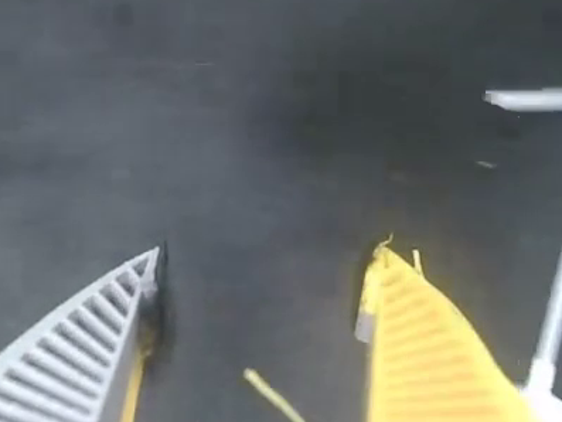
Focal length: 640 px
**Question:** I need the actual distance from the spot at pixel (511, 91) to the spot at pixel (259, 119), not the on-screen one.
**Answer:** Around 6.1 cm

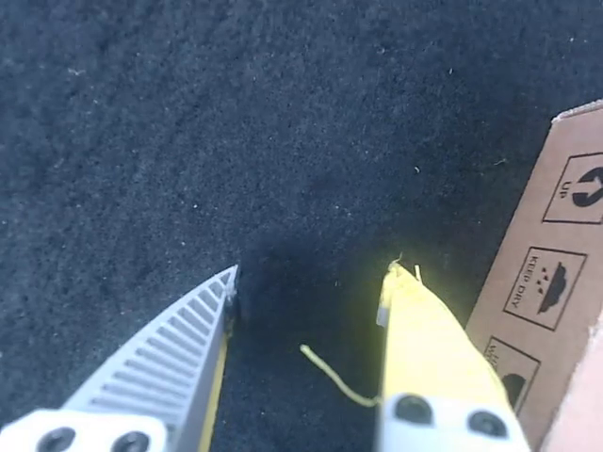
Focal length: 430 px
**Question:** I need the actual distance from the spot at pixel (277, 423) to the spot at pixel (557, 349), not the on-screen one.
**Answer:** Around 8.8 cm

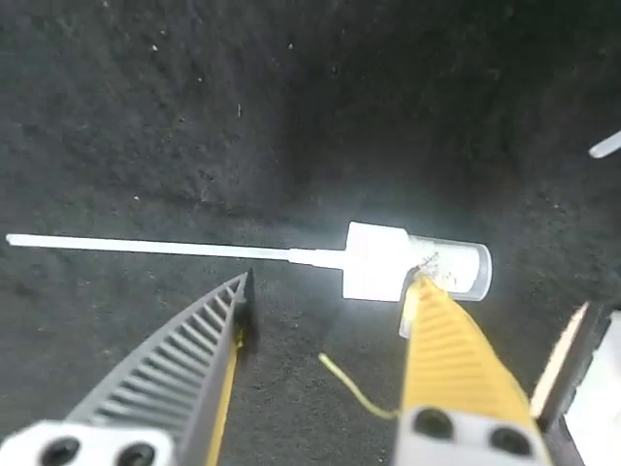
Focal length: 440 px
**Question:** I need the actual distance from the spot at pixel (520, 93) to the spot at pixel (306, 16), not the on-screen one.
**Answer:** Around 6.2 cm

